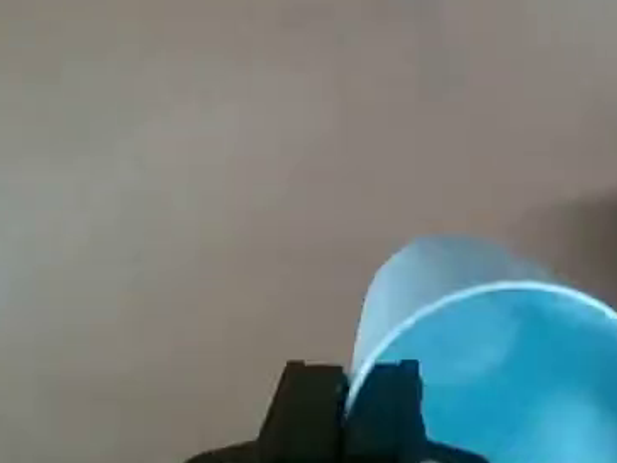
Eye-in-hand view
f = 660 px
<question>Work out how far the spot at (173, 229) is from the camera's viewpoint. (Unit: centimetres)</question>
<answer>50.9</answer>
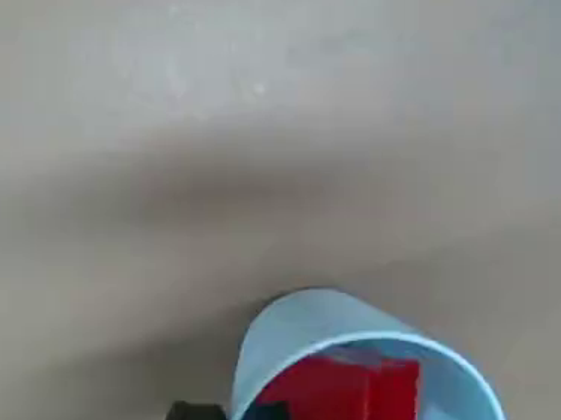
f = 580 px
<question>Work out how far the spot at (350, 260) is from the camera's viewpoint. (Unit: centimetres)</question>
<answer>22.4</answer>
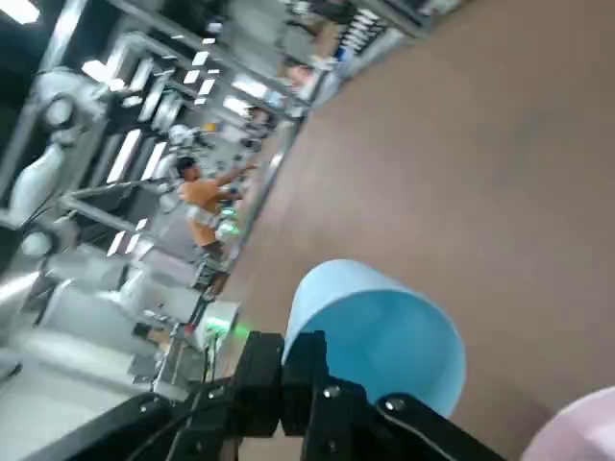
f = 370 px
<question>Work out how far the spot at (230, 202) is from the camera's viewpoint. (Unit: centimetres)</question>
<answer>354.8</answer>
